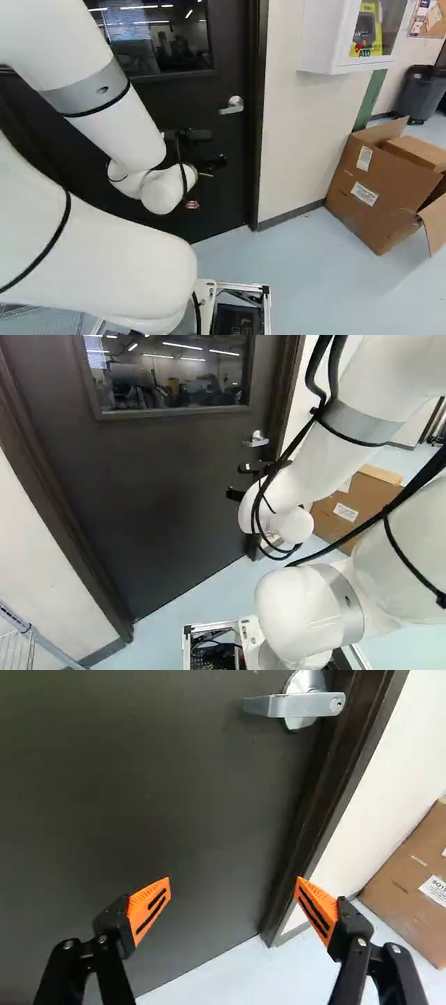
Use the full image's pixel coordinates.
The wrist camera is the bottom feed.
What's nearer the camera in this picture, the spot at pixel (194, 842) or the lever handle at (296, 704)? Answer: The lever handle at (296, 704).
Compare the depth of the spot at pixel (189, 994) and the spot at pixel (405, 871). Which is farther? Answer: The spot at pixel (405, 871).
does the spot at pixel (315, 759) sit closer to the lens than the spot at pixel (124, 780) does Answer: No.
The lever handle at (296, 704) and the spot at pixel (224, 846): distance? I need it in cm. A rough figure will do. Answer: 27 centimetres.
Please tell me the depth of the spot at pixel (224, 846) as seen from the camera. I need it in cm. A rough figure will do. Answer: 39 centimetres.
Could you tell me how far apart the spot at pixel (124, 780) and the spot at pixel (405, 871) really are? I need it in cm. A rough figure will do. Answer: 119 centimetres.
